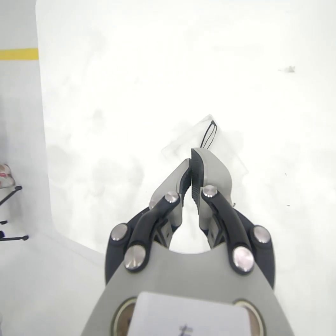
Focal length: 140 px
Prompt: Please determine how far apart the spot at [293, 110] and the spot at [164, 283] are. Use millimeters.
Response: 230 mm

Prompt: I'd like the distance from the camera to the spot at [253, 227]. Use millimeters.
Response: 71 mm

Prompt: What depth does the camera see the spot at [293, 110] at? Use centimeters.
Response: 15.9 cm

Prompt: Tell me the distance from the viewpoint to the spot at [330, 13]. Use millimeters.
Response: 122 mm

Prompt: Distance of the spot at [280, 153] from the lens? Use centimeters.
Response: 17.6 cm

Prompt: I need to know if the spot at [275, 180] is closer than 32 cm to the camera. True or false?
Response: True

